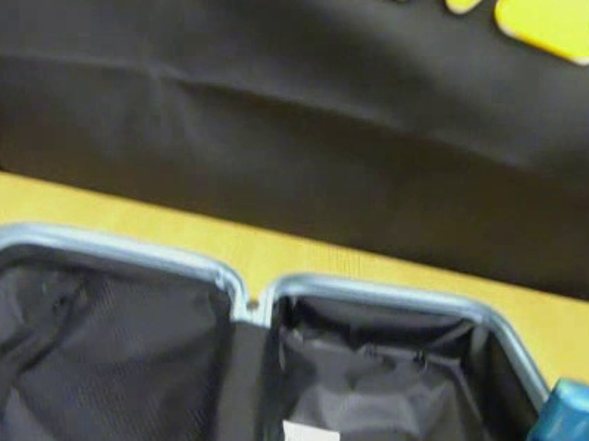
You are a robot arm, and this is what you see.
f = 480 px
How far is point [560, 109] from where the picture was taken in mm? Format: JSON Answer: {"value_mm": 474}
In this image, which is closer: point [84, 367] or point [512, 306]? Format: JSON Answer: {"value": "point [84, 367]"}
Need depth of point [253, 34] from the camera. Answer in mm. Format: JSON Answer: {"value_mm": 456}
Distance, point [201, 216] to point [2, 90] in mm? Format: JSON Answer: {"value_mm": 314}
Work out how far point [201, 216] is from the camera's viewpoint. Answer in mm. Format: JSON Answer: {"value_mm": 542}
